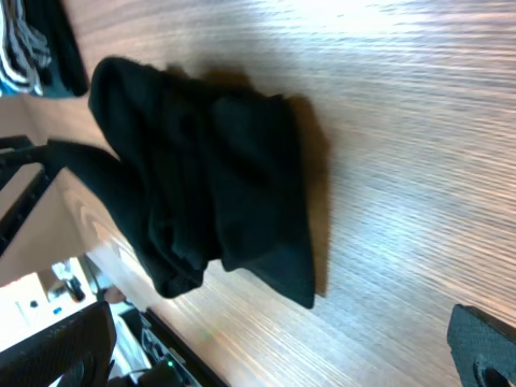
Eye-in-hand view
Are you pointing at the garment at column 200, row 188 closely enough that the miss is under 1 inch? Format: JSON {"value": false}
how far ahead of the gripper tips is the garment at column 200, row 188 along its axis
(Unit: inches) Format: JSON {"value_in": 5.4}
